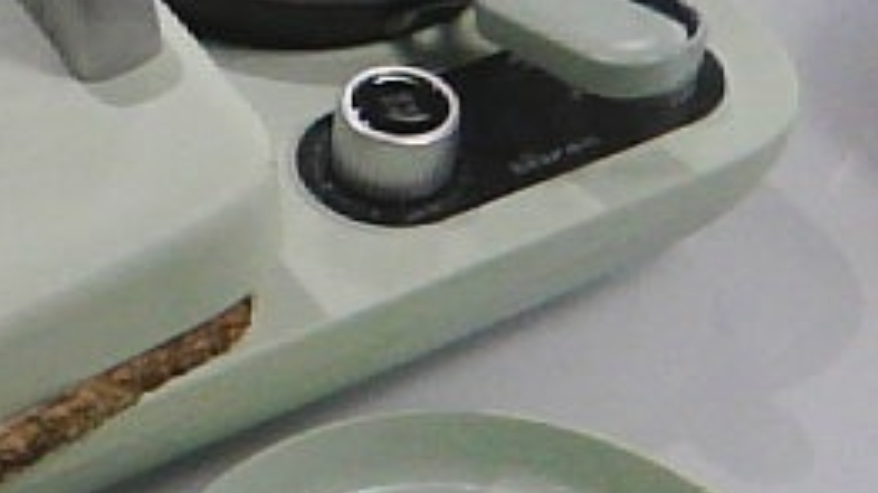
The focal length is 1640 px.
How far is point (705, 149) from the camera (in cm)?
45.5
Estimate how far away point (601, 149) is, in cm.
45.2
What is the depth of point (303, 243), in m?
0.427
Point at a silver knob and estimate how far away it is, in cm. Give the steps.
Pixel: (393, 125)
Endpoints: (393, 65), (393, 199)
Apparent span = 199 - 65 = 134 px
True span ≈ 3.8 cm
Depth = focal length * true span / apparent span = 1640 * 3.8 / 134 = 46.5 cm
